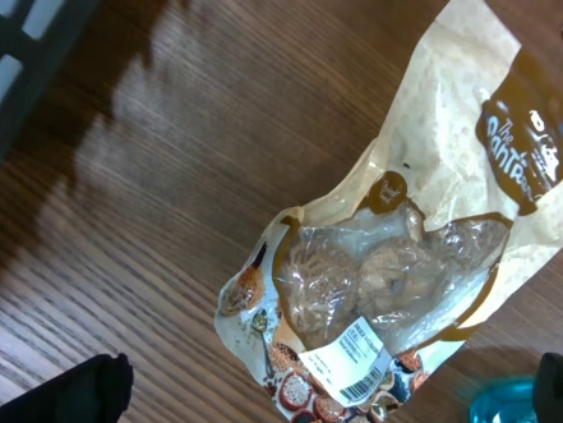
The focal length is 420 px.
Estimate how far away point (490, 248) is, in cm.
21.0
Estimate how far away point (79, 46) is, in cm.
20.4
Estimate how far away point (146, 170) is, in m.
0.21
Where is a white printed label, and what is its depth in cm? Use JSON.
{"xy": [349, 364], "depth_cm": 20.6}
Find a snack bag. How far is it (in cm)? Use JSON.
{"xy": [388, 263], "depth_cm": 19.9}
